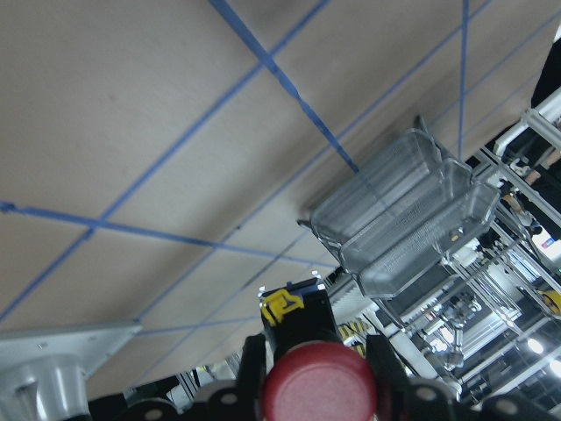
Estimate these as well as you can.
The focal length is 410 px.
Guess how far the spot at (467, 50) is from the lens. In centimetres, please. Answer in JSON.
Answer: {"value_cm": 62}
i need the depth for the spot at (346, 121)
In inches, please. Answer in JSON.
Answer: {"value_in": 23}
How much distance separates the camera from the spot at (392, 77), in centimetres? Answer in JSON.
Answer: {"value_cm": 55}
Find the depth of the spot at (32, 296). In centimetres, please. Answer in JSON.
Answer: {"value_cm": 45}
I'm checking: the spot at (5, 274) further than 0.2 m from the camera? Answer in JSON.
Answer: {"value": true}
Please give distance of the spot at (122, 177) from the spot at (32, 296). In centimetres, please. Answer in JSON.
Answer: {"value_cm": 19}
